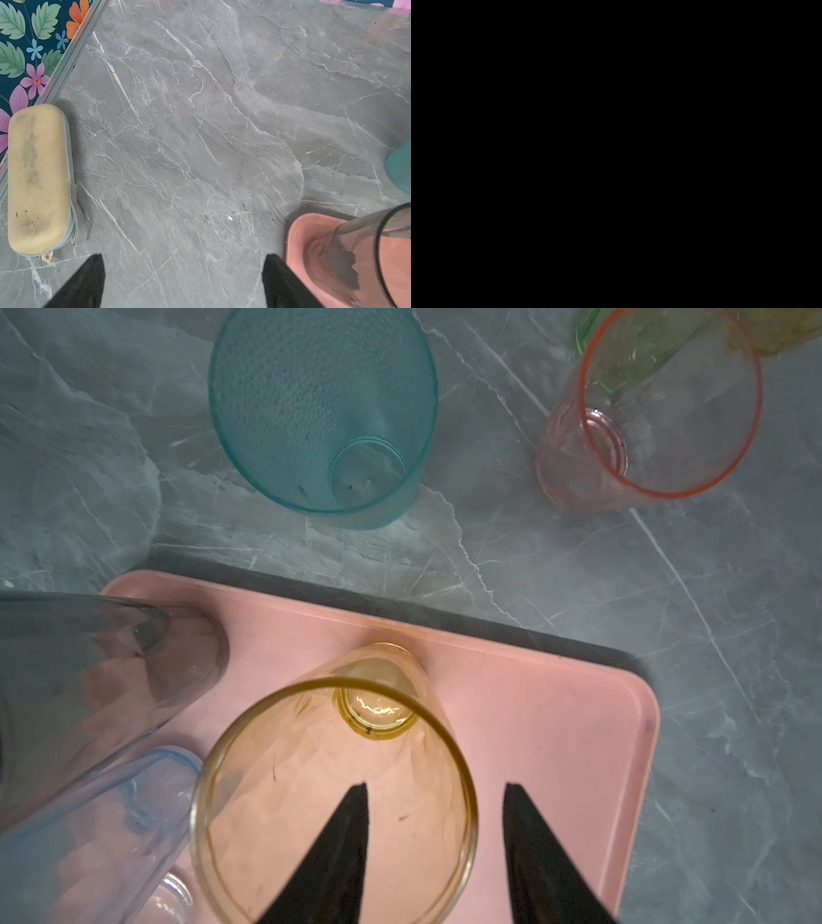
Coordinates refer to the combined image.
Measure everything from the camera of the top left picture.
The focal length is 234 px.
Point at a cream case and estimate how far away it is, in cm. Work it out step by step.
Pixel: (38, 177)
Edges: (24, 109), (52, 255)
Apparent size = √((52 − 24)² + (255 − 109)²) = 149 px
True size ≈ 17.8 cm
Depth = focal length × true size ÷ apparent size = 234 × 17.8 ÷ 149 = 28.0 cm
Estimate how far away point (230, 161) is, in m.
0.326
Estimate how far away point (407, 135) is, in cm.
33.0
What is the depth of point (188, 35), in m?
0.419
